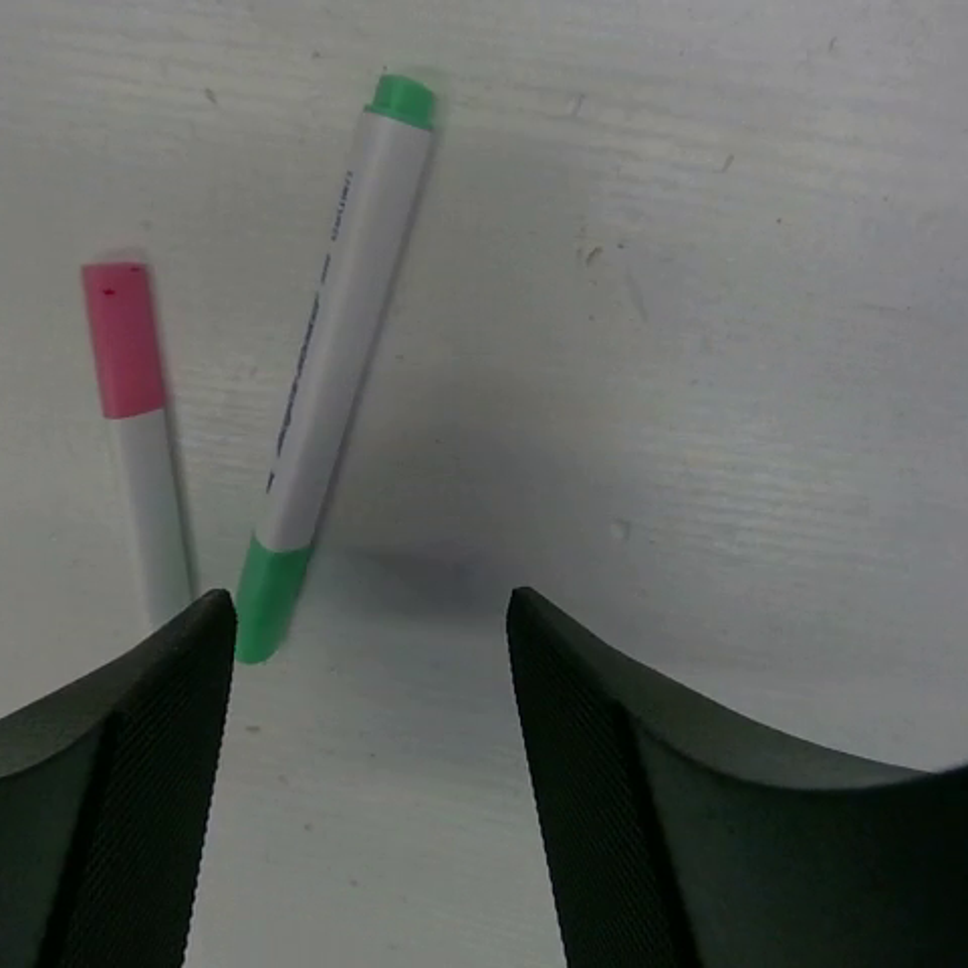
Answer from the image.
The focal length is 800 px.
[request] Someone told to hand over the right one of the green-capped pen @ (333, 384) and the pink-capped pen @ (138, 424), as seen in this photo, gives the green-capped pen @ (333, 384). Was that wrong?
[reply] No
[request] Which half of the photo would you search to find the pink-capped pen @ (138, 424), left or right?
[reply] Left
